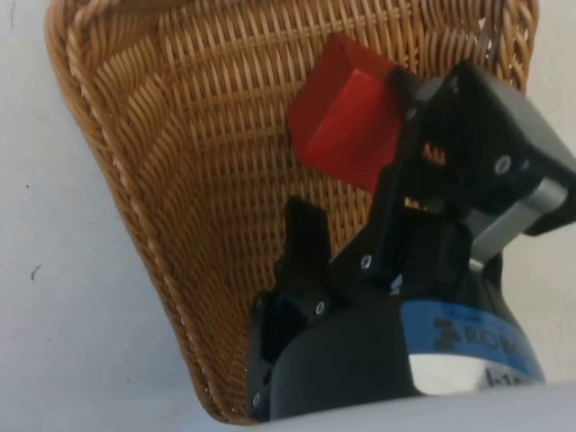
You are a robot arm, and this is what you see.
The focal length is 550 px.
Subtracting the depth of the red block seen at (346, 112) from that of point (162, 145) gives 3.9 centimeters.
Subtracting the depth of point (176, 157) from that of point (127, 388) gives 16.2 centimeters.
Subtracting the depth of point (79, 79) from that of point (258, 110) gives 6.9 centimeters.
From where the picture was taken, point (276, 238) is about 34.1 centimeters away.
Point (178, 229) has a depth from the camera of 29.7 centimeters.
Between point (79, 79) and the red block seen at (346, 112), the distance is 11.0 centimeters.
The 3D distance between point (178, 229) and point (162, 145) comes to 4.8 centimeters.
